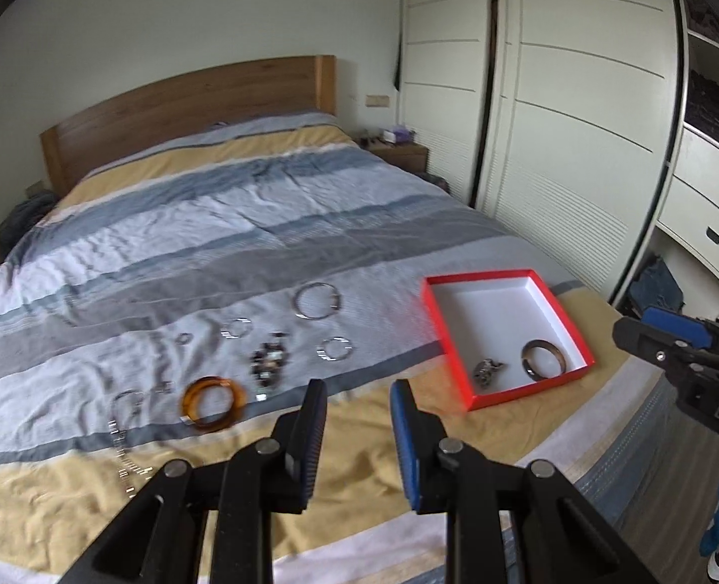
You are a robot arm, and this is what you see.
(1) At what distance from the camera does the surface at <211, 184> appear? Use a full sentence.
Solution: From where the picture was taken, the surface at <211, 184> is about 926 mm away.
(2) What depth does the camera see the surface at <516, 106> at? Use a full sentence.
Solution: Seen from the camera, the surface at <516, 106> lies at a depth of 1085 mm.
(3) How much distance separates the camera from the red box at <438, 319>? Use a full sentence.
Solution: The camera is separated from the red box at <438, 319> by 397 mm.
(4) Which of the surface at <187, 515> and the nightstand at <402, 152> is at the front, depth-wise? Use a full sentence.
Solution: The surface at <187, 515> and the nightstand at <402, 152> differ in depth, and the closer of them is the surface at <187, 515>.
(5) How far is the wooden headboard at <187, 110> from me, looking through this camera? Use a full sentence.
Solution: Measured from the camera, the wooden headboard at <187, 110> is 1289 mm away.
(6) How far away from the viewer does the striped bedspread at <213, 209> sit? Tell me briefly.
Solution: The depth of the striped bedspread at <213, 209> is 761 mm.
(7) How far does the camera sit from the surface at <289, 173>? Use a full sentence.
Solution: The surface at <289, 173> lies at roughly 994 mm from the camera.
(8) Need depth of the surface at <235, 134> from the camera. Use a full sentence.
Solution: From the lens, the surface at <235, 134> is about 1270 mm away.
